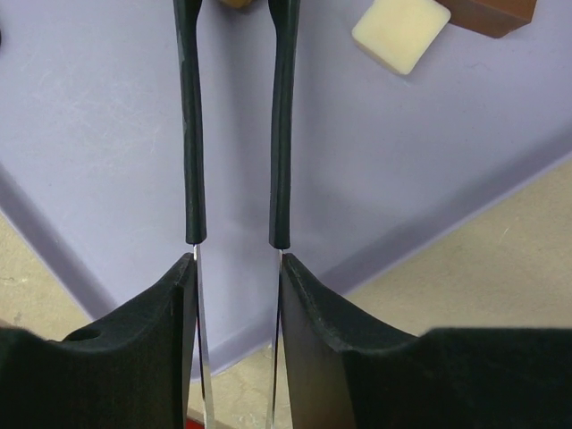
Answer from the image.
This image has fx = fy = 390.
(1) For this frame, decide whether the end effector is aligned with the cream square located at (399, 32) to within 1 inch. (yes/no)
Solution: No
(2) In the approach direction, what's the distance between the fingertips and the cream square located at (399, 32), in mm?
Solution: 65
